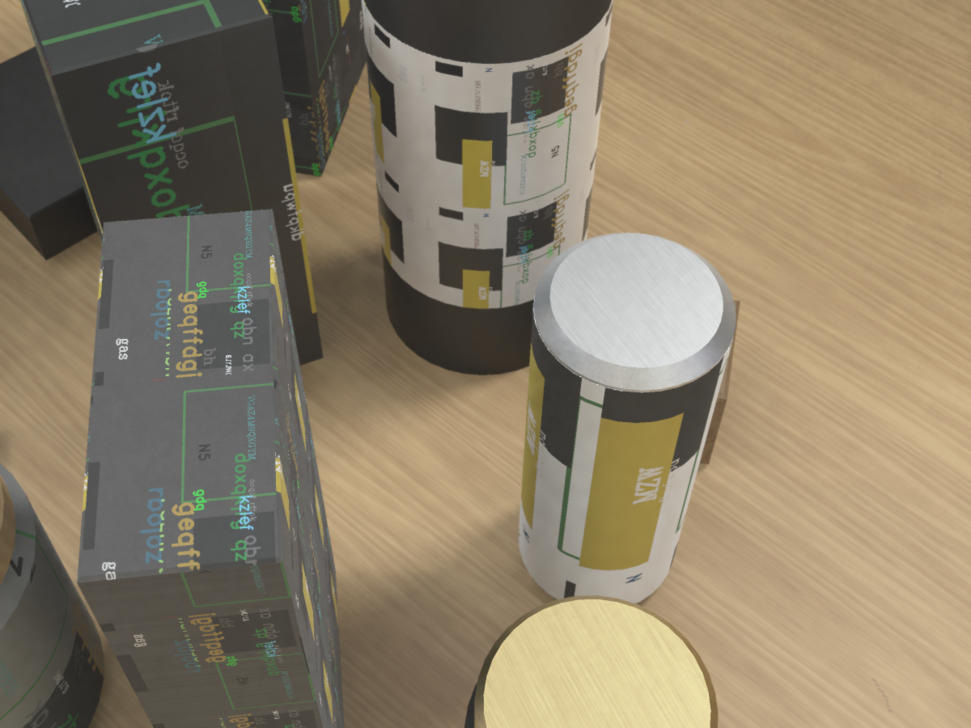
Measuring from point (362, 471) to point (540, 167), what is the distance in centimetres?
13.0

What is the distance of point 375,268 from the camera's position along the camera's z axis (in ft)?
1.700

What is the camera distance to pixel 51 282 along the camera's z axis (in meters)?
0.512

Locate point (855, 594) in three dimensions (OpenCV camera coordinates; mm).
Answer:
(124, 77, 435)

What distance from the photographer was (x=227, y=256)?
11.26 inches

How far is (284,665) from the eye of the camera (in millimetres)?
279

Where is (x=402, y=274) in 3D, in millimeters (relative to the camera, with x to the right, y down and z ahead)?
(-29, -32, 461)

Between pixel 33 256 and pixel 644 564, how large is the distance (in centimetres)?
27.9

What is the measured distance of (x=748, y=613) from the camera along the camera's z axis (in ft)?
1.412

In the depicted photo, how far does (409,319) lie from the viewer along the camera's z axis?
0.479 metres

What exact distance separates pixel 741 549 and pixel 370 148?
0.778ft

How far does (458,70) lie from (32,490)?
21.6cm

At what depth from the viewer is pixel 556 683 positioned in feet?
0.973

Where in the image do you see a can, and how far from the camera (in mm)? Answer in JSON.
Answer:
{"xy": [618, 411], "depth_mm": 333}

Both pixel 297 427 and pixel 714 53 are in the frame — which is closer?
pixel 297 427

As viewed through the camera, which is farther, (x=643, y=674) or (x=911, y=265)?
(x=911, y=265)

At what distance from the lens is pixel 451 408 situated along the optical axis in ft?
1.569

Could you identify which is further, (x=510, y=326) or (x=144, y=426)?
(x=510, y=326)
